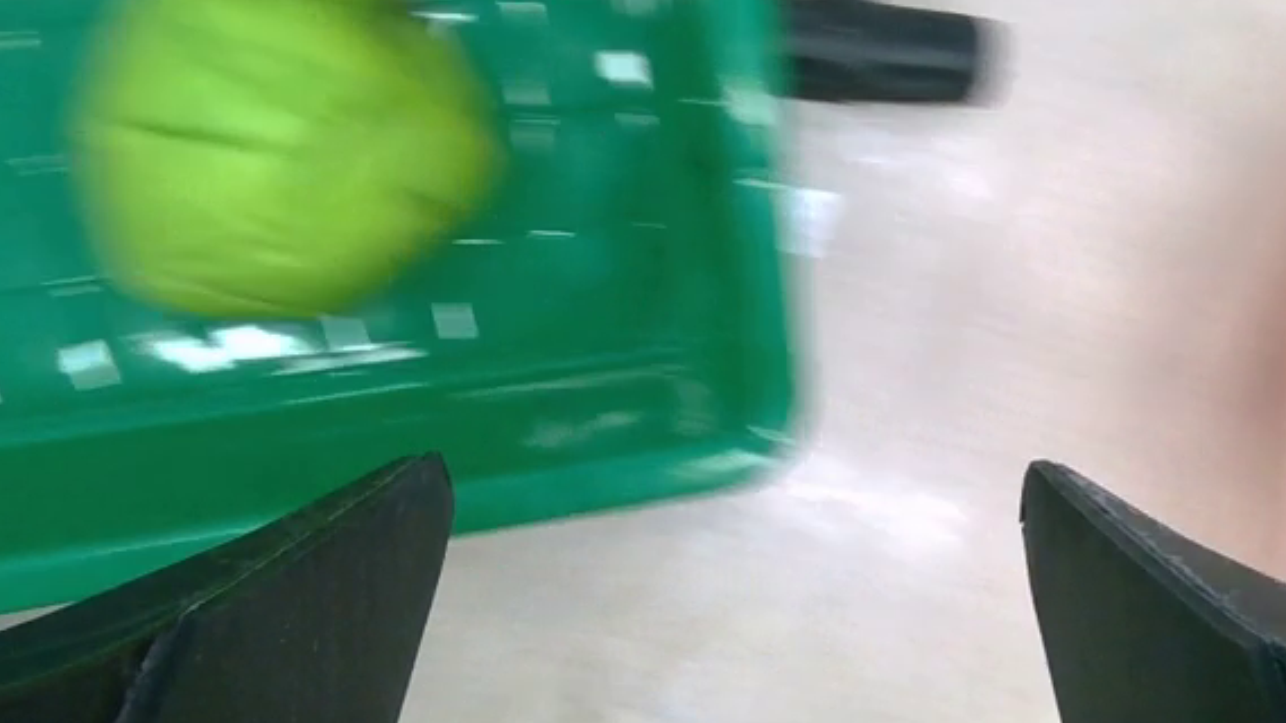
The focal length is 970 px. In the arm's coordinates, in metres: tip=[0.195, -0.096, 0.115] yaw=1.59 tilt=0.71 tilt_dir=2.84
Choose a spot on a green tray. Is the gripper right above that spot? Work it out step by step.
Green tray: pixel (59, 434)
Where the gripper would land: (647, 351)
Error right in the picture ~ -0.131 m
Error up in the picture ~ -0.014 m
Picture right, in the arm's axes = (cos(yaw), sin(yaw)) = (cos(1.59), sin(1.59)) = (-0.019, 1.000)
Picture up, in the arm's axes = (-sin(yaw), cos(yaw)) = (-1.000, -0.019)
Move = error right * picture right + error up * picture up = -0.131 * (-0.019, 1.000) + (-0.014) * (-1.000, -0.019) = (0.016, -0.131) m
Target = tip + move = (0.195, -0.096) + (0.016, -0.131) = (0.211, -0.227) m
Distance to move = sqrt(0.016**2 + (-0.131)**2) = 0.132 m
Lined up (within 0.02 m)? 0.132 >= 0.02, so no
